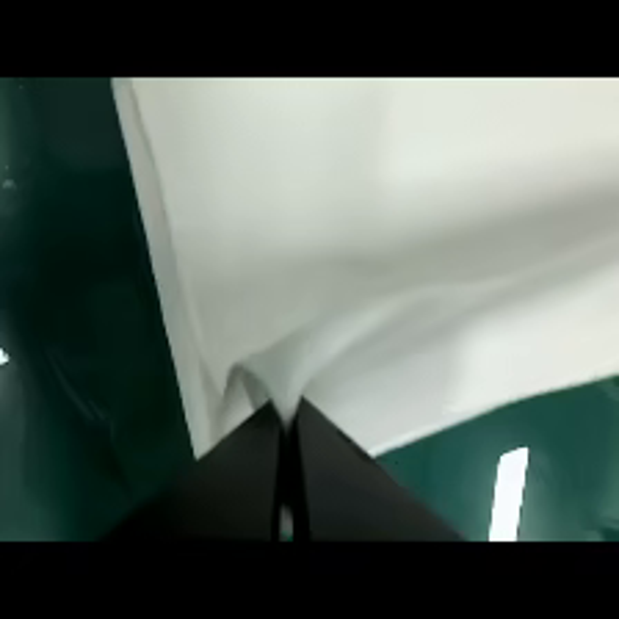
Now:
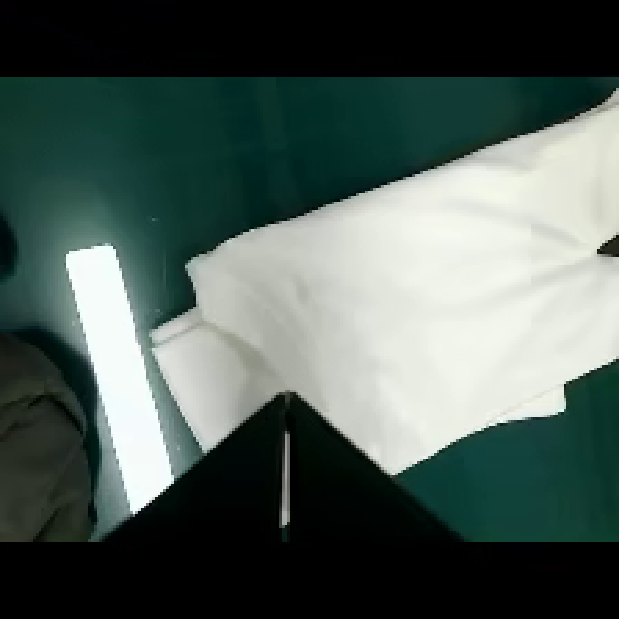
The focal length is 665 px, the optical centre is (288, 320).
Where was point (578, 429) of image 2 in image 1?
out of view
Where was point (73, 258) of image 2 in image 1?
out of view
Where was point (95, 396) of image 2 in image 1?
out of view
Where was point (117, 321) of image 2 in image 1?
out of view
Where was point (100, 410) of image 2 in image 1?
out of view
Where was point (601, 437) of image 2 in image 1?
out of view
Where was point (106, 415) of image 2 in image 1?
out of view
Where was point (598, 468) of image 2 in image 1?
out of view
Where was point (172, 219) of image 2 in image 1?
out of view
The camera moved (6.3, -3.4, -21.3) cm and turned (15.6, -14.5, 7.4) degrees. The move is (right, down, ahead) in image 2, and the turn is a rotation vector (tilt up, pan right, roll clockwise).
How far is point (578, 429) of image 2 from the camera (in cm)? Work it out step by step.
In image 1: out of view, so can't triangulate
Estimated depth ≈ 52.7 cm
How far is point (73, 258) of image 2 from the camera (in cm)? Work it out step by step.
In image 1: out of view, so can't triangulate
Estimated depth ≈ 41.9 cm
